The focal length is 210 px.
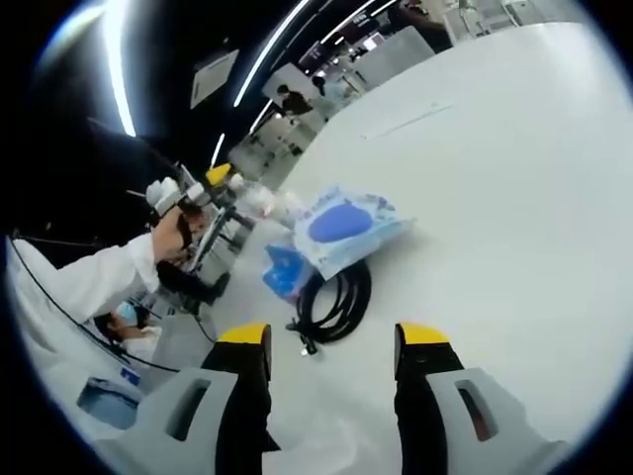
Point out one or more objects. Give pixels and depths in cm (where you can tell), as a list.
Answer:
- blue-and-white packet (346, 227): 24.7 cm
- coiled black cable (339, 303)
- white sleeve (94, 277)

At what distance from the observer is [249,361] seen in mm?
69

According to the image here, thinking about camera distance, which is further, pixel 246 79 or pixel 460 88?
pixel 246 79

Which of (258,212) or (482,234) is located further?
(258,212)

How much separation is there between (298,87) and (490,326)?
454.6 cm

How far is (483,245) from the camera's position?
0.141 metres

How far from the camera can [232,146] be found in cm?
443.3

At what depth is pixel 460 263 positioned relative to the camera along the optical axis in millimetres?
150

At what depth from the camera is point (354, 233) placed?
9.23 inches

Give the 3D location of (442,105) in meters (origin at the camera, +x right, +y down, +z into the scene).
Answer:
(0.223, -0.246, 0.306)

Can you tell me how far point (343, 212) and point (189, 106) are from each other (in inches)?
158.27

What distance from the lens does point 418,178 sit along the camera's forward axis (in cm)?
25.3

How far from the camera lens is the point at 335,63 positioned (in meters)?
2.756

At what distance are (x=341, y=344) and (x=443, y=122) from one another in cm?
36.1

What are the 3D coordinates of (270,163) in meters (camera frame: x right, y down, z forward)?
(-1.403, -1.670, 4.813)

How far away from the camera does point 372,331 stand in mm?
178

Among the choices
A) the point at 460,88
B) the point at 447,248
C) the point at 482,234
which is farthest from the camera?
the point at 460,88

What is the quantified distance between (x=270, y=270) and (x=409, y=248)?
24.6cm
